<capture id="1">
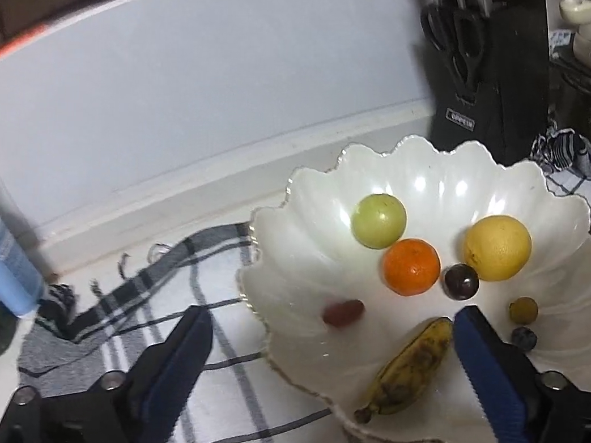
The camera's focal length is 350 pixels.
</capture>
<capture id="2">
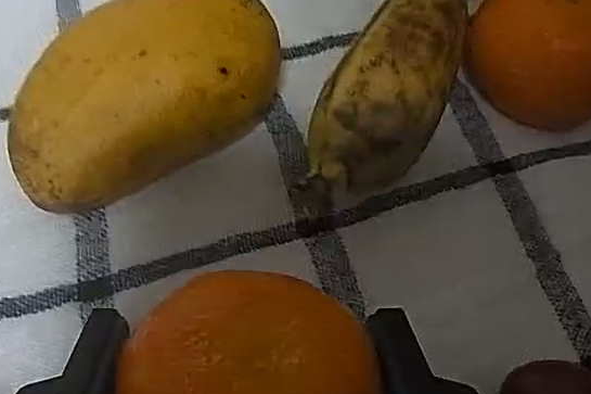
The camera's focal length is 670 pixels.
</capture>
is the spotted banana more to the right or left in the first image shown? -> Right
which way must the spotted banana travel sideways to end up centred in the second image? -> Left
